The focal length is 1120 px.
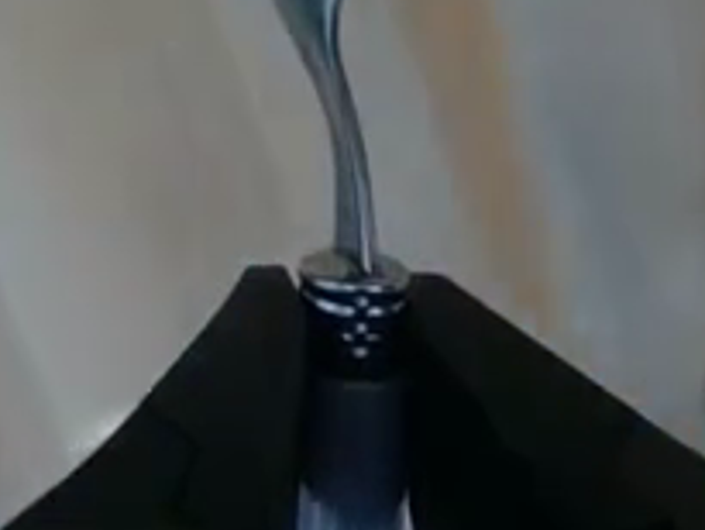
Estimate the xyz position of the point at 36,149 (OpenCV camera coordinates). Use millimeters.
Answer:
(-74, -27, 256)

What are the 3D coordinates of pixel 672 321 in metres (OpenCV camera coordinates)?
(0.063, 0.011, 0.228)

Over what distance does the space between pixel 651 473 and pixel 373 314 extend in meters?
0.032

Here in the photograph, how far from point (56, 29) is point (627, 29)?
12.1 centimetres

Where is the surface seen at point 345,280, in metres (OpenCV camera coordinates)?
(-0.001, 0.001, 0.097)

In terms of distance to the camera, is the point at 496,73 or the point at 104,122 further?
the point at 104,122

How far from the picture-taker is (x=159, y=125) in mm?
243

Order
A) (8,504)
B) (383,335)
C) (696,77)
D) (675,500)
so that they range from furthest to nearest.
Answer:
(8,504)
(696,77)
(383,335)
(675,500)

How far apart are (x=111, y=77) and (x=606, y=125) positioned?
106mm

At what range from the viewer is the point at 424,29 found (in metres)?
0.214

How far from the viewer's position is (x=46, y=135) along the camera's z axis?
0.253m

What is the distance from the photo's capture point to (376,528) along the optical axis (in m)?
0.100

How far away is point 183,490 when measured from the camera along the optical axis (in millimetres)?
65

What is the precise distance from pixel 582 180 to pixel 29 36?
0.124 m

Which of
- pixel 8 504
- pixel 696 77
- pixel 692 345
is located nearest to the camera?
pixel 696 77

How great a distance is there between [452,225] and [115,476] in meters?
0.170

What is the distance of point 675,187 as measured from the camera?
0.705ft

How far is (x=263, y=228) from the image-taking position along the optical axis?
24.7 centimetres

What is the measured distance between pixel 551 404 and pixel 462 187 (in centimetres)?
15.0

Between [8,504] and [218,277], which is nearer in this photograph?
[218,277]

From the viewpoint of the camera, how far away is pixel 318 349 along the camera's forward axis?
9.6cm

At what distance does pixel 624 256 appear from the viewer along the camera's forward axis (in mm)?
224
